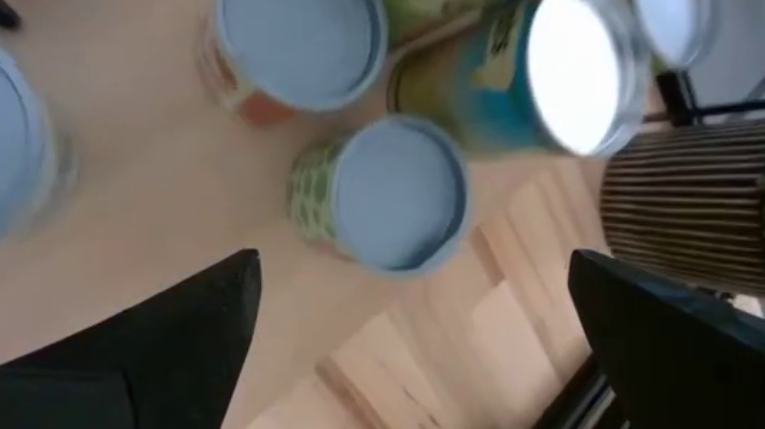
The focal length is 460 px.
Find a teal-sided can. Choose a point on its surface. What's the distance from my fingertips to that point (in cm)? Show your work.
Where the fingertips would meet: pixel (424, 265), depth ≈ 10.9 cm
Teal-sided can: pixel (533, 83), depth ≈ 16.0 cm
Ahead = object depth - fingertip depth = 16.0 - 10.9 = 5.1 cm
Right of the fingertips ≈ 4.3 cm
Down from the fingertips ≈ -5.4 cm
Straight-line distance = √(ahead² + right² + down²) = √(5.1² + 4.3² + (-5.4)²) = 8.6 cm
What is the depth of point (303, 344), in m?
0.222
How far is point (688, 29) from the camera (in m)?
0.206
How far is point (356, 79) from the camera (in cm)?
17.6
